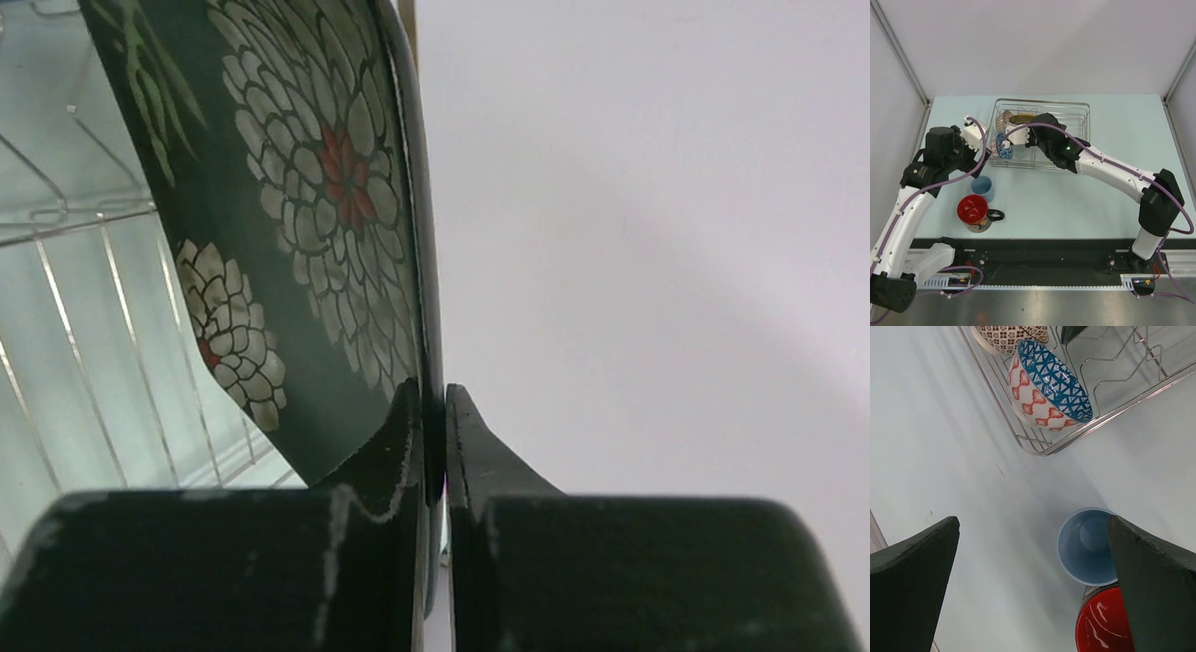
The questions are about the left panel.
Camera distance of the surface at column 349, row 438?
~8.2 inches

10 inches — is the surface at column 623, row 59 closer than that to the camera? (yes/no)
No

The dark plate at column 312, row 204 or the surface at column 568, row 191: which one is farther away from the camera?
The surface at column 568, row 191

